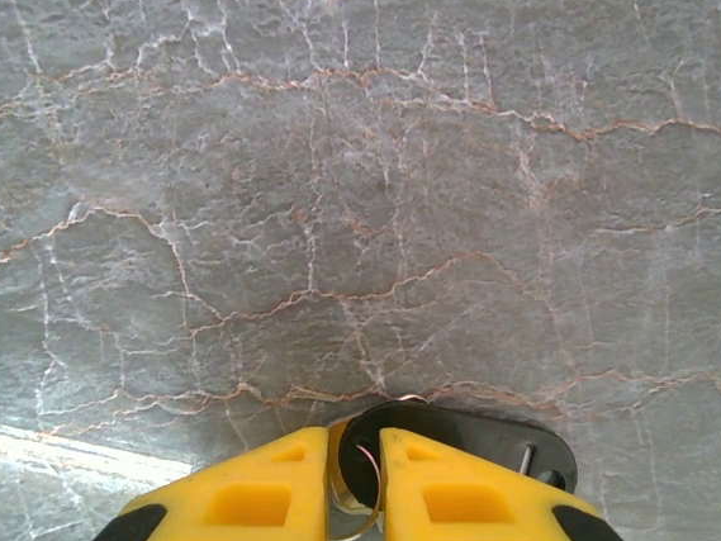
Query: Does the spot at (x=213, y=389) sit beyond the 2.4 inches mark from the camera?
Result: yep
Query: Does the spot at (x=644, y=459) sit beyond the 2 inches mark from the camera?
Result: yep
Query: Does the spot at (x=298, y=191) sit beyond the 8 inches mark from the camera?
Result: nope
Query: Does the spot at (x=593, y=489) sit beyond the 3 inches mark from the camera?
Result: yep
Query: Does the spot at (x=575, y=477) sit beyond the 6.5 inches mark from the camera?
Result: nope
